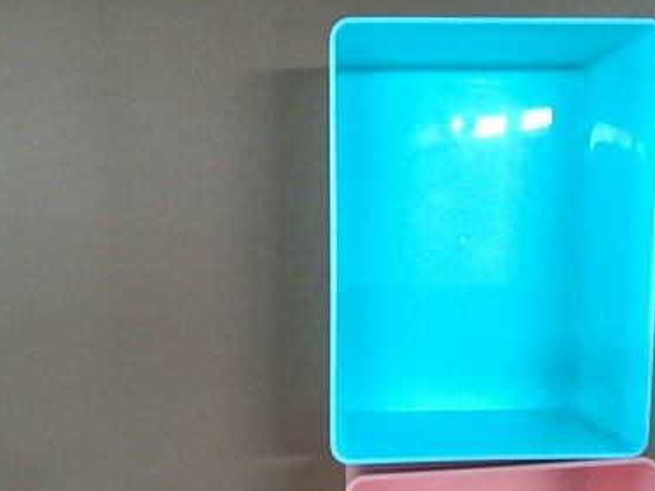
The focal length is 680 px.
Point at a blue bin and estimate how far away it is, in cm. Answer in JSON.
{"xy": [496, 161], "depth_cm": 58.3}
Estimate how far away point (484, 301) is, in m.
0.59
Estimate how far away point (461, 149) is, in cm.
58.2
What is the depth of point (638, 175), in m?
0.51
